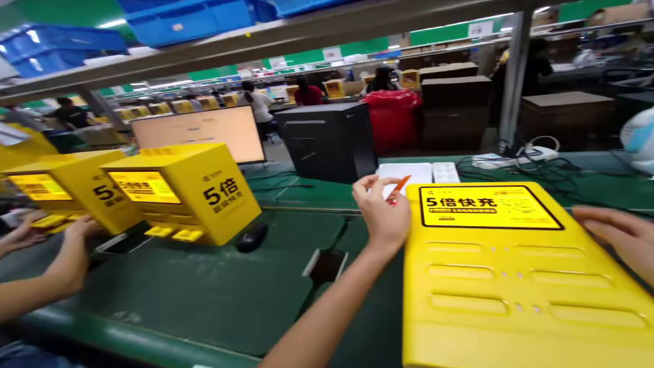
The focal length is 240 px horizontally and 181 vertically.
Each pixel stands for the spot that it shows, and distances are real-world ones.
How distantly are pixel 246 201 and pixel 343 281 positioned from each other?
534 millimetres

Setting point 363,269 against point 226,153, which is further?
point 226,153

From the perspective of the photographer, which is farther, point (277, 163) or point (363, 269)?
point (277, 163)

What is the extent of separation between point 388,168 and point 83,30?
1.342 meters

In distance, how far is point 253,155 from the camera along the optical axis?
1014mm

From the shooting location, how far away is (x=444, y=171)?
784mm

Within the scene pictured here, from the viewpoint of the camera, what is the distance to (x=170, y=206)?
2.179 ft

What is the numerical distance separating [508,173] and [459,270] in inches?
25.61

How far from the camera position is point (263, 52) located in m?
1.018

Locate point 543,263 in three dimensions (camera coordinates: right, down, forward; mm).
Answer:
(249, 120, 269)

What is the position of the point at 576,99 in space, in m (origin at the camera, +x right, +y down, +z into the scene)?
(2.160, -0.953, 1.662)

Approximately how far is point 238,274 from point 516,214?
1.891 feet

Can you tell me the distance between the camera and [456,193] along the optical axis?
410 millimetres

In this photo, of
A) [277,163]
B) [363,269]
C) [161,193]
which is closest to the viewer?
[363,269]

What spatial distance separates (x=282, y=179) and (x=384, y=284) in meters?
0.745

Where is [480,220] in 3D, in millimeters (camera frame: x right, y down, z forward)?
(229, 70, 346)

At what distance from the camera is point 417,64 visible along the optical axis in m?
3.281

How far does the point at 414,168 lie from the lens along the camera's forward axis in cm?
89.2

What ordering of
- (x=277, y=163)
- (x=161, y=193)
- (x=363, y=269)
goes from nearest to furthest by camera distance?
1. (x=363, y=269)
2. (x=161, y=193)
3. (x=277, y=163)

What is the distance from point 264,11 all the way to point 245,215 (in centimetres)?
75.8

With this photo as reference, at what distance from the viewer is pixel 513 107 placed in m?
0.708

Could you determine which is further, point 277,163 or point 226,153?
point 277,163

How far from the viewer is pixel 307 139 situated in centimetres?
81.7
